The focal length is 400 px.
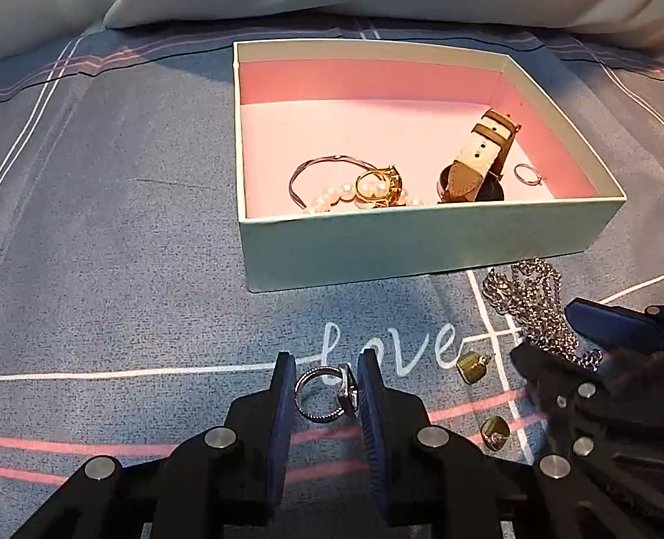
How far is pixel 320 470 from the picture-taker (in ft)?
0.430

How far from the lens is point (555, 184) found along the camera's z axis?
230 millimetres

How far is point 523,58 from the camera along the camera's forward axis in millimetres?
340

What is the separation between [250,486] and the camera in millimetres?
70

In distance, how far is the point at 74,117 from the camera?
9.93 inches

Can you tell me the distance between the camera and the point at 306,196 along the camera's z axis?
21.1cm

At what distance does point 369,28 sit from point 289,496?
0.380 m

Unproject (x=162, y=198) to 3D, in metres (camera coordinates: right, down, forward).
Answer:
(-0.092, -0.038, 0.201)

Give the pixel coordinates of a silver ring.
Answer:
(326,393)

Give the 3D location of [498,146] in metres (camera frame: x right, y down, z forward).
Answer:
(0.079, -0.058, 0.172)

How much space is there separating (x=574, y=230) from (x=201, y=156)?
215mm

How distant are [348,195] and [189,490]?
17.1 cm

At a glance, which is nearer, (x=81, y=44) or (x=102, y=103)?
(x=102, y=103)

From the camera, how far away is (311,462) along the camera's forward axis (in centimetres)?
13.3

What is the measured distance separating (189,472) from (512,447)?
13.2 cm

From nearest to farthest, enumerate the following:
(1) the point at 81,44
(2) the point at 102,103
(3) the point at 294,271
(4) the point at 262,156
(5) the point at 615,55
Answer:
1. (3) the point at 294,271
2. (4) the point at 262,156
3. (2) the point at 102,103
4. (1) the point at 81,44
5. (5) the point at 615,55

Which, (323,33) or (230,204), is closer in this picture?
(230,204)

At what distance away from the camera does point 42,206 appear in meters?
0.197
